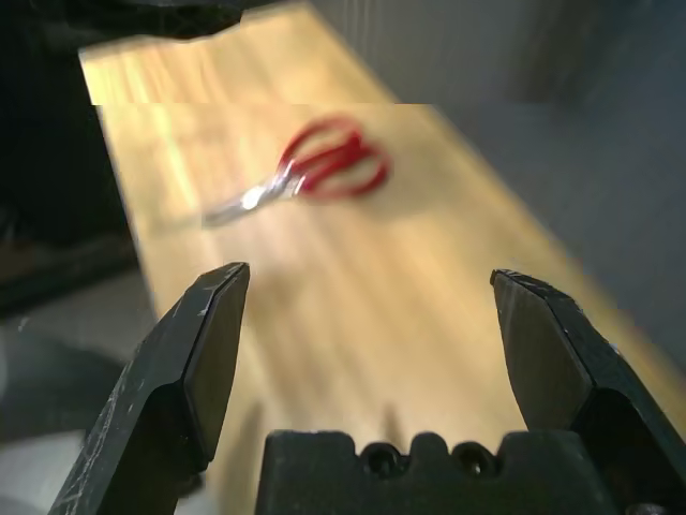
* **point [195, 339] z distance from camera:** 90 mm.
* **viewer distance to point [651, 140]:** 225 mm.
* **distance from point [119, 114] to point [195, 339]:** 405 mm.
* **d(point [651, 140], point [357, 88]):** 285 mm.
